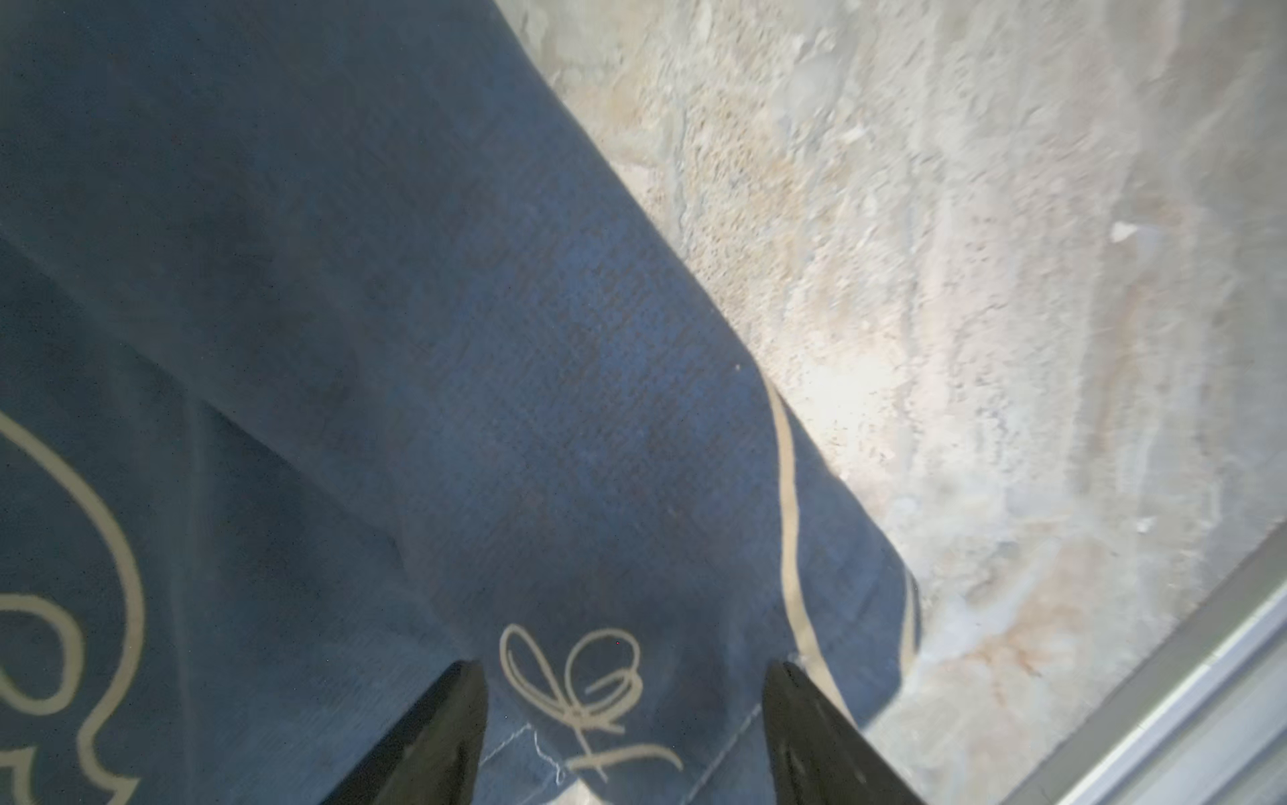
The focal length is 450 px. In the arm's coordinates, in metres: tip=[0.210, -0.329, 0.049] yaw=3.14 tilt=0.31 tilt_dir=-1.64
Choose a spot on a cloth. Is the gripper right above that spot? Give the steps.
Cloth: at (279, 524)
Spot straight below the gripper: (632, 616)
Offset right in the picture ≈ -0.098 m
Offset up in the picture ≈ 0.017 m
Picture right, in the arm's axes = (cos(yaw), sin(yaw)) = (cos(3.14), sin(3.14)) = (-1.000, 0.002)
Picture up, in the arm's axes = (-sin(yaw), cos(yaw)) = (-0.002, -1.000)
Move = offset right · picture right + offset up · picture up = -0.098 · (-1.000, 0.002) + 0.017 · (-0.002, -1.000) = (0.098, -0.017) m
Goal = tip + move = (0.210, -0.329) + (0.098, -0.017) = (0.308, -0.346) m
Distance to move = √(0.098² + (-0.017)²) = 0.099 m
Lined up (within 0.02 m)? 0.099 ≥ 0.02, so no
